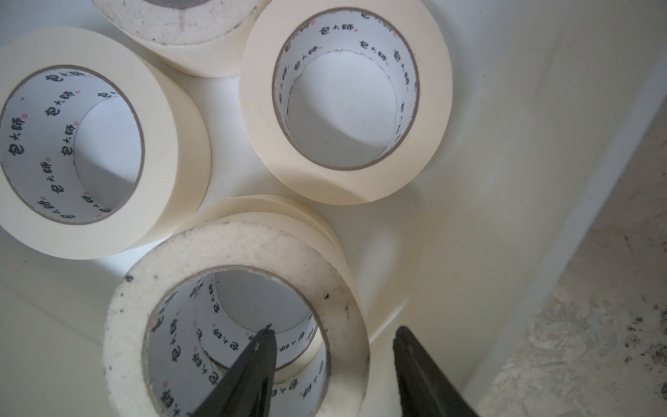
What distance along the pointing axis separates the jaws from the tape roll at (75, 79)?
[a] 15.6 cm
[b] 8.7 cm
[c] 27.8 cm
[d] 4.9 cm
b
How much do the fingers need to go left or right to get in line with the tape roll at (75, 79)?
[a] right: 14.9 cm
[b] left: 14.9 cm
b
Find the gripper-frame vertical offset from the pointing axis to the tape roll at (75, 79).
[a] down: 9.0 cm
[b] up: 9.0 cm
b
